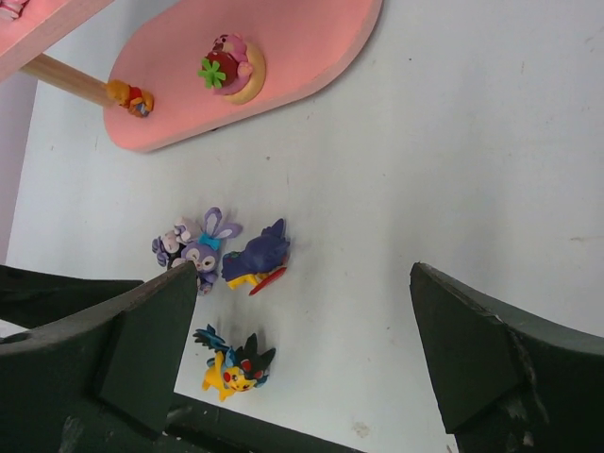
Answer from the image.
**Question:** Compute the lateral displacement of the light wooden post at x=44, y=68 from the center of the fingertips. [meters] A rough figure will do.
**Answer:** 0.30 meters to the left

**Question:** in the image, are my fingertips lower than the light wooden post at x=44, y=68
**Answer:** yes

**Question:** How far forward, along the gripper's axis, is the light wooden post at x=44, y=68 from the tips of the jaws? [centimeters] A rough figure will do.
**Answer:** 32 centimeters

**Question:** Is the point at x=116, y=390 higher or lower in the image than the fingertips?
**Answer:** lower

